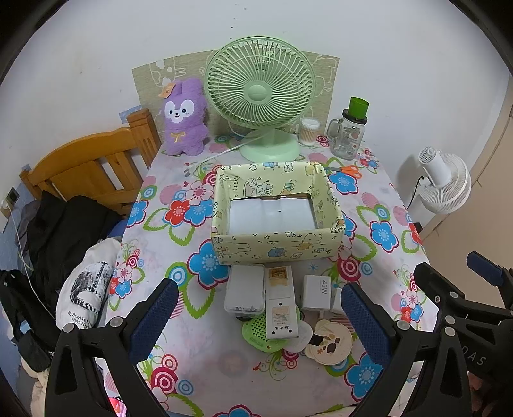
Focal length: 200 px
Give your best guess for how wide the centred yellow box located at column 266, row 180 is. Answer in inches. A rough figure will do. 8 inches
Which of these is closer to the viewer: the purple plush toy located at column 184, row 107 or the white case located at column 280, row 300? The white case
